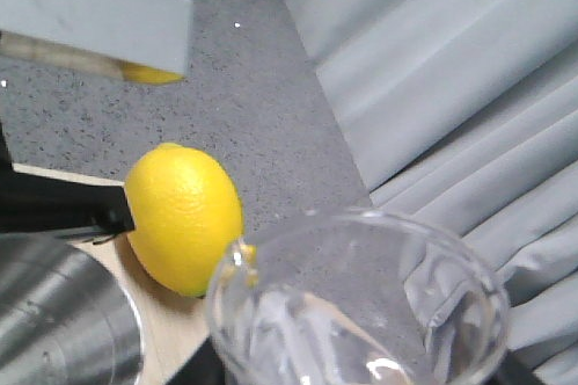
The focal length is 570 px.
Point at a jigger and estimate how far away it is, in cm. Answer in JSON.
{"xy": [61, 329], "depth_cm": 13.7}
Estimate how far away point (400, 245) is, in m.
0.110
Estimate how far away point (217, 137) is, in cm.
49.3
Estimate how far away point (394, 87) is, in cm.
67.9
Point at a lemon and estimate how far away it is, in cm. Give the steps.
Position in the image: (182, 195)
Endpoints: (145, 267), (212, 159)
Span in the image = sqrt((212 - 145)**2 + (267 - 159)**2) = 127 px
Physical span ~ 7.1 cm
Depth = focal length * physical span / span in the image = 570 * 7.1 / 127 = 31.9 cm
